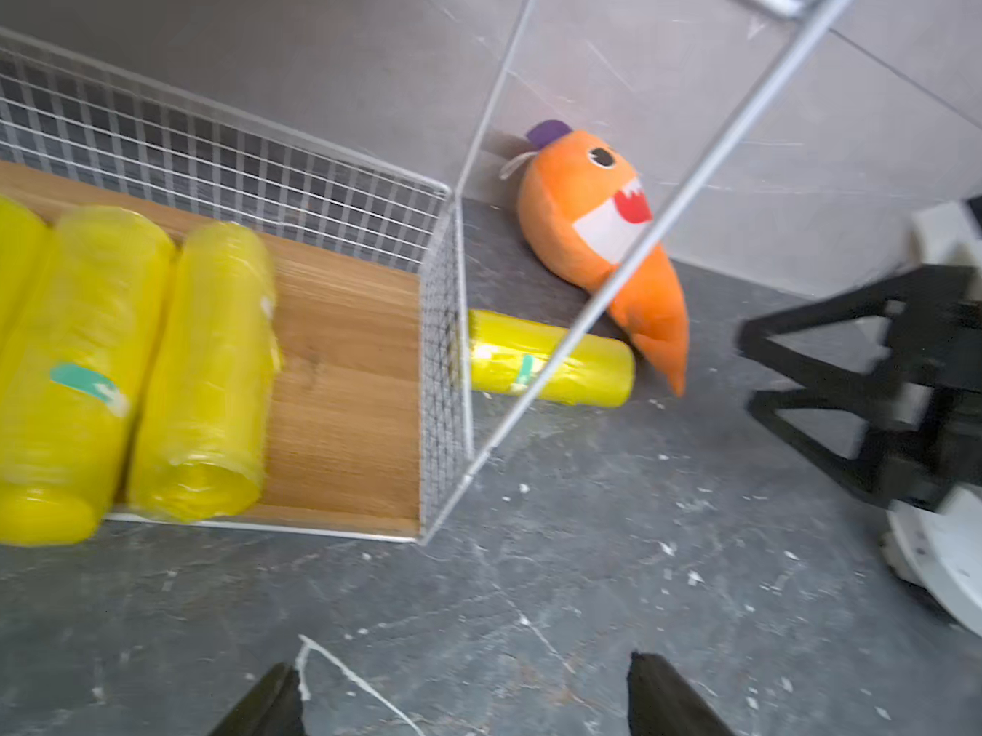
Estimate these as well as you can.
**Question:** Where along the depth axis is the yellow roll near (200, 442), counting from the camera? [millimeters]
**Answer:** 188 mm

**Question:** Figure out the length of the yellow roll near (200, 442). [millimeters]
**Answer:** 141 mm

